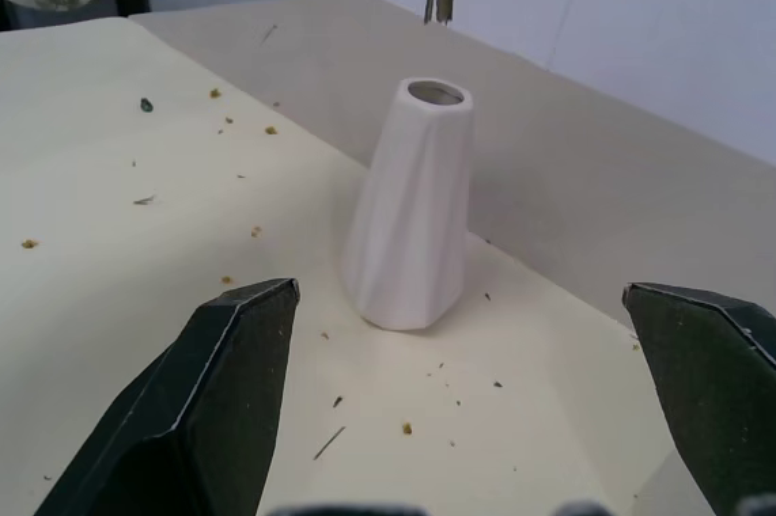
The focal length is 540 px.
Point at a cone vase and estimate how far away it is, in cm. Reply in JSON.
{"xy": [411, 208], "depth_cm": 29.2}
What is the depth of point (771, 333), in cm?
7.1
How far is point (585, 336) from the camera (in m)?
0.375
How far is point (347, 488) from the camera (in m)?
0.260
